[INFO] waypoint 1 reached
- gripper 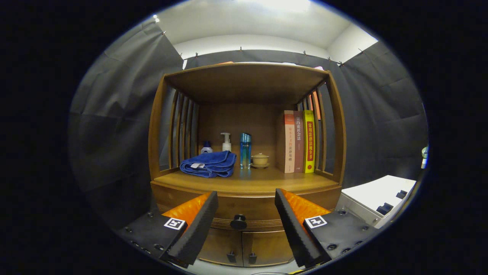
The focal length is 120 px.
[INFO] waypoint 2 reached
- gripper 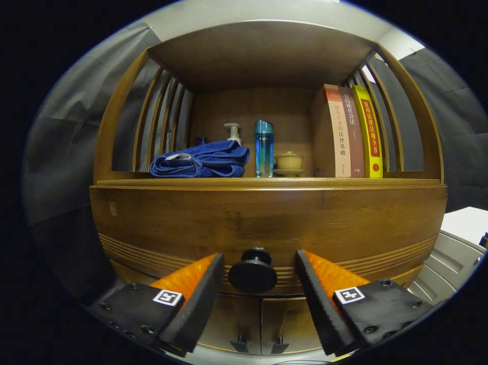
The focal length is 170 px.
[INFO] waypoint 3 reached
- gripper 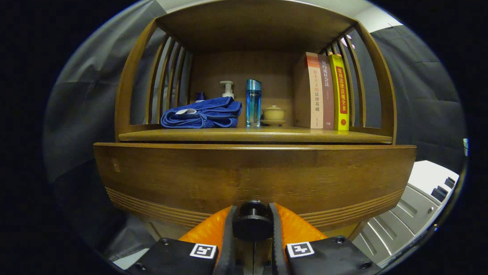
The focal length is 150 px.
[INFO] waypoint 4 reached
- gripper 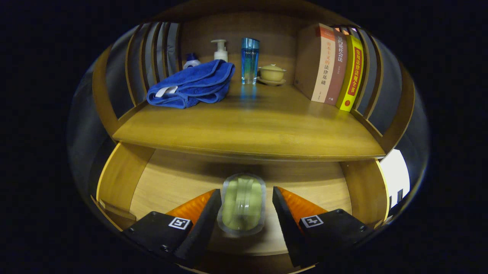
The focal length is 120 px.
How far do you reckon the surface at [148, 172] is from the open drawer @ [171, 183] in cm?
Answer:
8.4
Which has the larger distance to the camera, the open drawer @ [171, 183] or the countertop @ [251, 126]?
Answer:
open drawer
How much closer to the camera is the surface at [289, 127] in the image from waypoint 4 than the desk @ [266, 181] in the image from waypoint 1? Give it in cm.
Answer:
19.6
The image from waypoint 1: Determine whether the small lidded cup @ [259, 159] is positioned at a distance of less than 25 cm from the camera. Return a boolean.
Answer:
false
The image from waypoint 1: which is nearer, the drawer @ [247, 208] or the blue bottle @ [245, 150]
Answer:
drawer
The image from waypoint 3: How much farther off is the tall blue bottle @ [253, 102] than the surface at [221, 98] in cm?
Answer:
11.8
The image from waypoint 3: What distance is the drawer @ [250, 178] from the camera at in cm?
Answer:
15.5
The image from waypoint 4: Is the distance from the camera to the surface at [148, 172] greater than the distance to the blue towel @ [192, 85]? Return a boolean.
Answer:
true
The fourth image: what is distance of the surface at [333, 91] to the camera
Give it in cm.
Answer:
23.7
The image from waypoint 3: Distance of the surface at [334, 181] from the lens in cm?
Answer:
15.0
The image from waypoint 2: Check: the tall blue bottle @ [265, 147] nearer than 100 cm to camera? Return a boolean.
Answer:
true
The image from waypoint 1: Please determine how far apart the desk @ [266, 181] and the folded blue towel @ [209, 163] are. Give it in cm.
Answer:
20.9
